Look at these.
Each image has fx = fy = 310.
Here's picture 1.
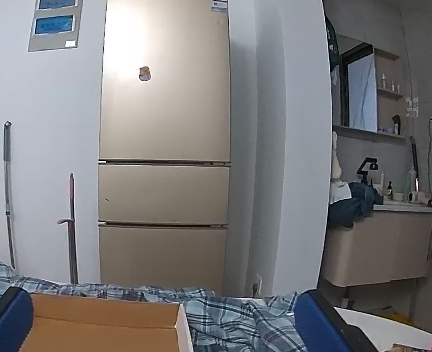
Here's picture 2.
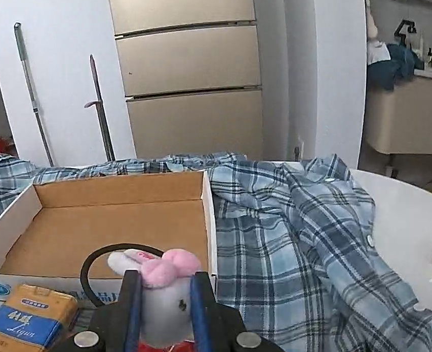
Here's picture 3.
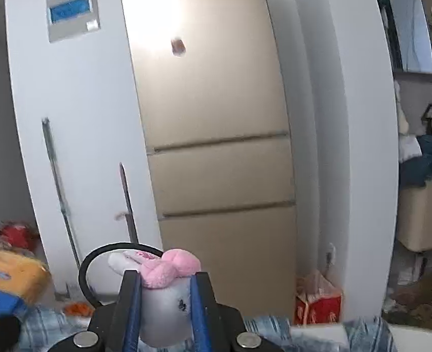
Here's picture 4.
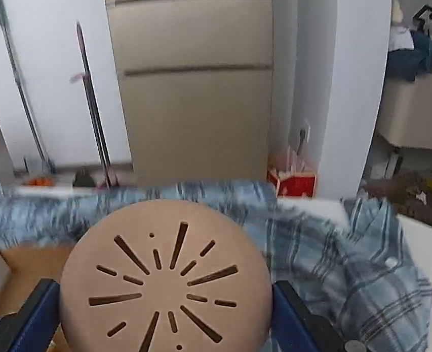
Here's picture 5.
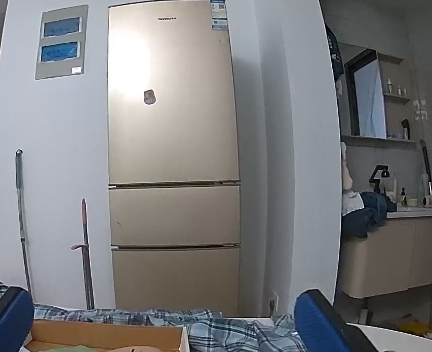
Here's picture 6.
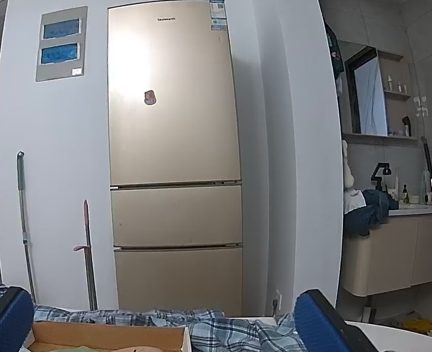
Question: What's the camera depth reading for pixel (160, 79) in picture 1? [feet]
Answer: I'd say 3.9 ft.

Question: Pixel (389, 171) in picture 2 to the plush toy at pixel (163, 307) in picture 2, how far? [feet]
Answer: 6.7 ft or so.

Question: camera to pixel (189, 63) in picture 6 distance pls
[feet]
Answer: Approximately 4.0 ft.

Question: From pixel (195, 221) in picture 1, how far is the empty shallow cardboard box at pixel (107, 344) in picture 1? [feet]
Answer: Roughly 3.0 ft in a straight line.

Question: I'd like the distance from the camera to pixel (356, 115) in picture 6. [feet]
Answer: Estimated at 6.2 ft.

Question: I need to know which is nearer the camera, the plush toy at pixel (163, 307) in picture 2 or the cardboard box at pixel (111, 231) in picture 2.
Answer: The plush toy is closer.

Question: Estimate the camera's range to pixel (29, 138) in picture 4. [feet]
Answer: Depth: 5.3 ft.

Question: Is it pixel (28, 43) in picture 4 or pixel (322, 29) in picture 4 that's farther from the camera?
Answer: Pixel (28, 43) in picture 4 is the farther one.

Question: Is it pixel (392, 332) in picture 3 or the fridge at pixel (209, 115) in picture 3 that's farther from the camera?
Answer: Farther: the fridge at pixel (209, 115) in picture 3

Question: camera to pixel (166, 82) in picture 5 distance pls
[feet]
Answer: Its depth is about 4.0 ft.

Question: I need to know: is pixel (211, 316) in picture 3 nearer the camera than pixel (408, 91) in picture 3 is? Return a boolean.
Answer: True

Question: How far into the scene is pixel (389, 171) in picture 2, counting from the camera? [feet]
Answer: It's about 5.9 ft away.

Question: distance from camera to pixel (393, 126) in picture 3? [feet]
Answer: That's 3.7 ft.

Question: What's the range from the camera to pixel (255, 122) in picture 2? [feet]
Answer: About 4.0 ft from the camera.

